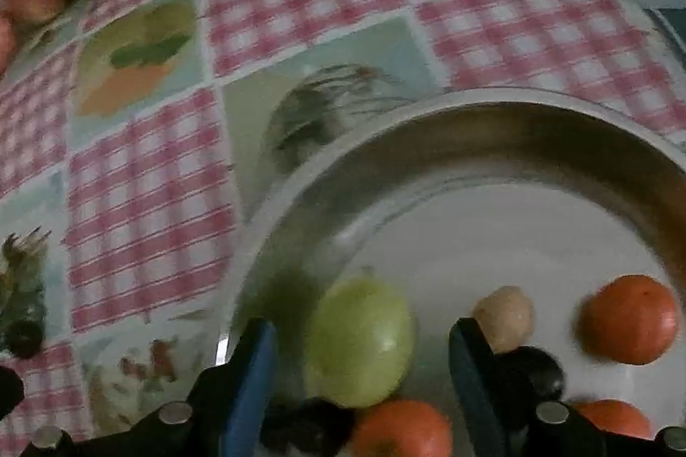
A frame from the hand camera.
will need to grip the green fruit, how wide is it It's about 4.2cm across.
